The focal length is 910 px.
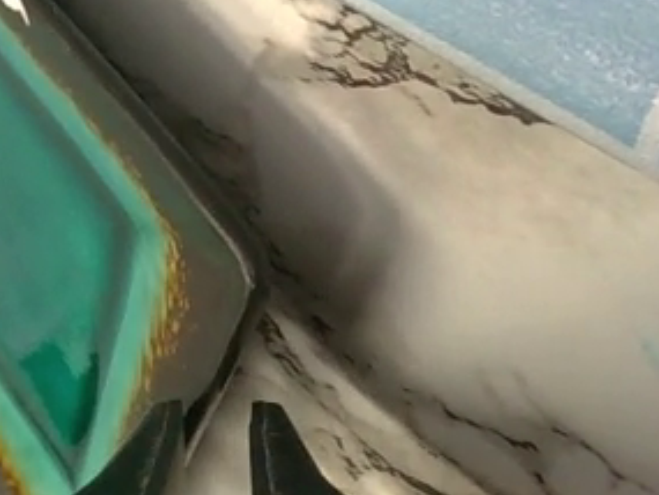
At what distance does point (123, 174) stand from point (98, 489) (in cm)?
6.8

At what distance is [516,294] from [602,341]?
0.042 feet

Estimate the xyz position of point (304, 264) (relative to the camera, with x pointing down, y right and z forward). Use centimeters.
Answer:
(0.3, -0.5, 15.4)

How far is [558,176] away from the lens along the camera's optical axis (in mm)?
110

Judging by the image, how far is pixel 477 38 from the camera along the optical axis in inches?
3.95

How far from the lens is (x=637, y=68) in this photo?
3.54 inches

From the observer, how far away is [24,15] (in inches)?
5.72

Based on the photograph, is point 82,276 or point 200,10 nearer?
point 200,10

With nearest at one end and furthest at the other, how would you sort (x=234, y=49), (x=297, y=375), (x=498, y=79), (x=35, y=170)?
1. (x=498, y=79)
2. (x=234, y=49)
3. (x=297, y=375)
4. (x=35, y=170)

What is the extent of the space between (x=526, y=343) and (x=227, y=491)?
4.29 inches

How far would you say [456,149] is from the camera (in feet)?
0.392

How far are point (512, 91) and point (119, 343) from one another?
116mm

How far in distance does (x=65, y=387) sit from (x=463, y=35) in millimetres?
158

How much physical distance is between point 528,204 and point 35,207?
0.406ft

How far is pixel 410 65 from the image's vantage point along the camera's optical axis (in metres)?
0.120

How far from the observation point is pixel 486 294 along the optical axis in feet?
0.410

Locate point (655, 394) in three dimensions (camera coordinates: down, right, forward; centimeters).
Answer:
(1.8, 3.9, 11.0)

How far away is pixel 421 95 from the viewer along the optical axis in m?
0.121

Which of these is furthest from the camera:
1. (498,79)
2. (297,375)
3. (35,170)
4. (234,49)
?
(35,170)

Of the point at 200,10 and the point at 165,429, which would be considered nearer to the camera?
the point at 165,429

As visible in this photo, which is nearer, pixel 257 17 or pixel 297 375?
pixel 257 17

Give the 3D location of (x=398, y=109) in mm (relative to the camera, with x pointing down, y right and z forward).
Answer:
(-18, 9, 124)

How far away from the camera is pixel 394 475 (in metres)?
0.156
